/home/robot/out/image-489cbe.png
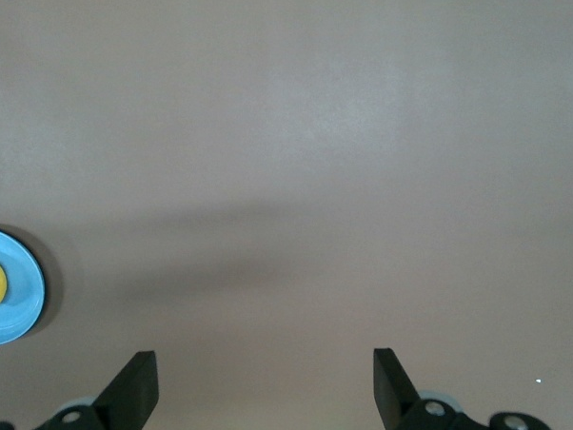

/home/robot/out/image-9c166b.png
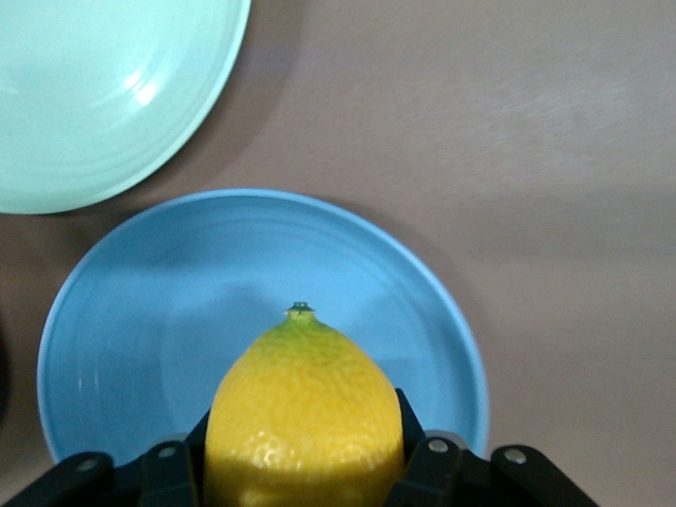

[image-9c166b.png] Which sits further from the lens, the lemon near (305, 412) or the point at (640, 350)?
the point at (640, 350)

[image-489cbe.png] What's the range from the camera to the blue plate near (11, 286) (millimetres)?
590 mm

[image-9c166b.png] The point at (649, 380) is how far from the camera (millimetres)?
184 mm

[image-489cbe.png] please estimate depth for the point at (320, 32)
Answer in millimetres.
543 mm

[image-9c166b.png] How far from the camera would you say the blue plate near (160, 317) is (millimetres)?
194 mm

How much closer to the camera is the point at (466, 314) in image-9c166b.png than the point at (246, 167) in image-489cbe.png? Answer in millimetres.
388 mm

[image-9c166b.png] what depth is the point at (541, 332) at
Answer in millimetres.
184 mm

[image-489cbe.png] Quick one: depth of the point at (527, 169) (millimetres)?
573 mm

